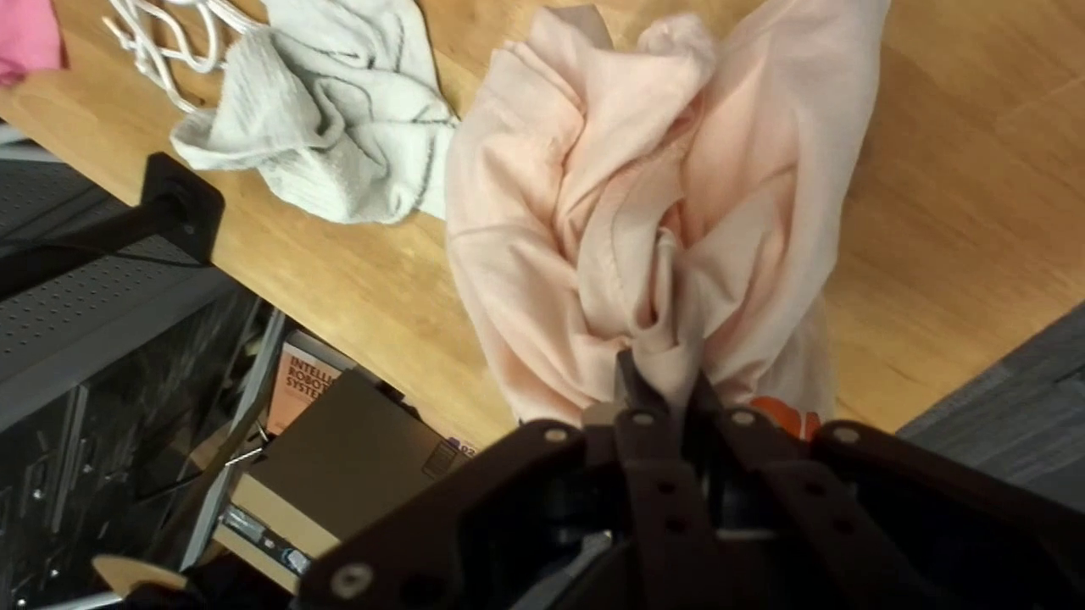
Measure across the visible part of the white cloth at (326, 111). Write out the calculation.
Actual size ~ 18.1 cm
Endpoints: (197, 111), (451, 111)
Apparent size = 451 - 197 = 254 px
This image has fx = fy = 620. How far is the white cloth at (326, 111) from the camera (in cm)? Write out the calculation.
Depth = focal length * actual size / apparent size = 620 * 18.1 / 254 = 44.2 cm
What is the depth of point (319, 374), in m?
1.120
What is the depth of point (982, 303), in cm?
40.2
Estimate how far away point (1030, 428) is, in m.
1.231
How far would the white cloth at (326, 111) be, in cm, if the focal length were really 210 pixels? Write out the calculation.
Depth = focal length * actual size / apparent size = 210 * 18.1 / 254 = 15.0 cm
